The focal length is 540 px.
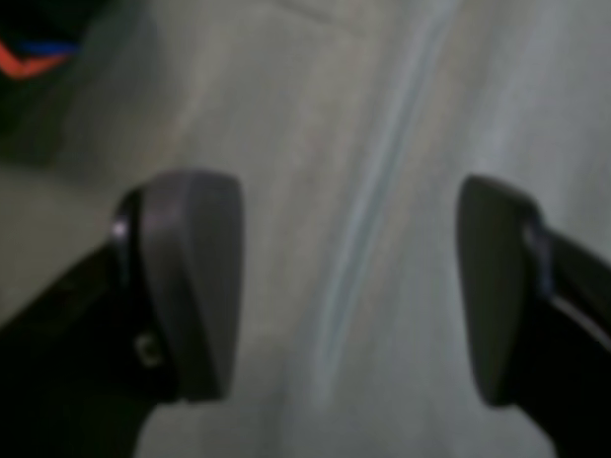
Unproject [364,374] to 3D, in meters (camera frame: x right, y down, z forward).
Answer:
(0.022, 0.053, 0.193)

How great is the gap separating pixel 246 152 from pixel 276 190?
0.018m

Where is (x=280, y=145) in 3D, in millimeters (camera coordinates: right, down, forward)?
(-8, -30, 198)

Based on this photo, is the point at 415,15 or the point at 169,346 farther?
the point at 415,15

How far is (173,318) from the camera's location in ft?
0.274

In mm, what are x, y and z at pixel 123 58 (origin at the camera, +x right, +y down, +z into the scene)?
(-64, -60, 200)

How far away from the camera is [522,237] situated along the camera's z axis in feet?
0.260

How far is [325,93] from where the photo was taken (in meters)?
0.199

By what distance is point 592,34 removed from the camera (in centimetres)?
19.8

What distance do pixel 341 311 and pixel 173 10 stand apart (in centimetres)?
12.3

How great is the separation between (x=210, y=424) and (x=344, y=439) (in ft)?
0.158

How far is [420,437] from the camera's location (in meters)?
0.191

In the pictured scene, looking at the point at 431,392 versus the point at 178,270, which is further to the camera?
the point at 431,392

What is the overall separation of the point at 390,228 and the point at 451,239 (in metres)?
0.023

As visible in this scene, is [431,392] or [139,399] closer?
[139,399]

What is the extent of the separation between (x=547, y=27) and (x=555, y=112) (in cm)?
3.2

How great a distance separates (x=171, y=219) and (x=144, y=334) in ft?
0.062

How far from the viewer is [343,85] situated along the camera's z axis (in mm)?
199

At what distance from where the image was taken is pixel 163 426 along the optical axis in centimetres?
19.3

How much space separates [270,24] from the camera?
20.1 cm

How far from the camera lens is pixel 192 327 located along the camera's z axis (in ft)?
0.279
